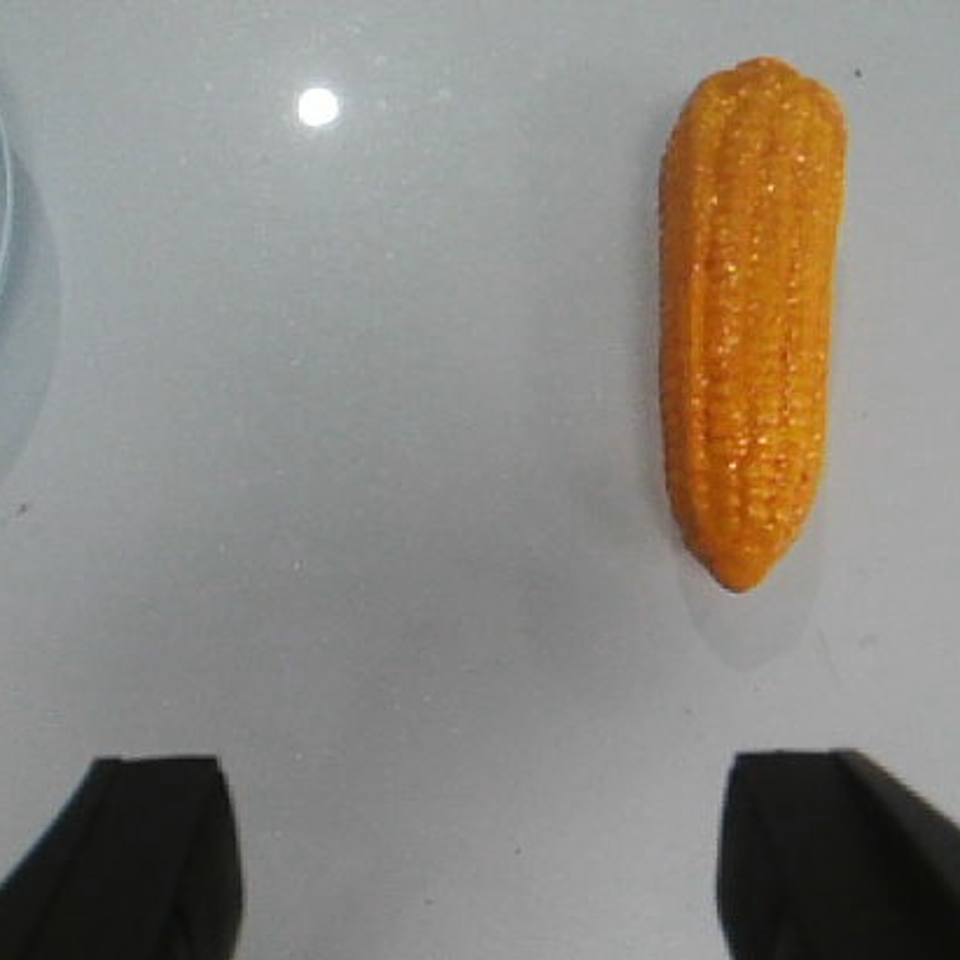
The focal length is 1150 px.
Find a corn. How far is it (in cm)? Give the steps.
Position in the image: (750, 174)
Edges: (731, 589), (758, 60)
Apparent size = sqrt((758 - 731)^2 + (589 - 60)^2) = 530 px
True size: about 13.6 cm
Distance from the camera = focal length * true size / apparent size = 1150 * 13.6 / 530 = 29.5 cm
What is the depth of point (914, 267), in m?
0.326
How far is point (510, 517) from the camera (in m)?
0.314
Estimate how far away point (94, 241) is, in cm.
33.3
